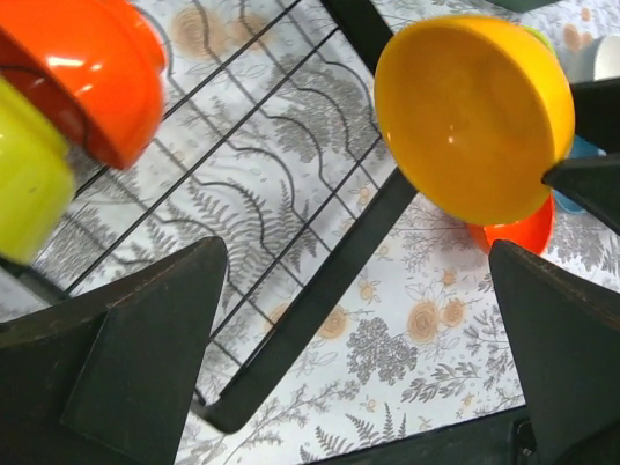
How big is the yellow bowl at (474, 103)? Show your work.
Physical size ~ 10.5 cm
Edges: (474, 16), (474, 223)
Apparent size = 223 - 16 = 207 px
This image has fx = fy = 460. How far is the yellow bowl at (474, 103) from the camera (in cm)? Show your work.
Distance = focal length * physical size / apparent size = 460 * 10.5 / 207 = 23.3 cm
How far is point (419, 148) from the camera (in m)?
0.270
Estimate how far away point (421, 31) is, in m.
0.215
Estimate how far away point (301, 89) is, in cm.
38.1
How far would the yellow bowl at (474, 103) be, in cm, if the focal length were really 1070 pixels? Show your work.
Distance = focal length * physical size / apparent size = 1070 * 10.5 / 207 = 54.3 cm
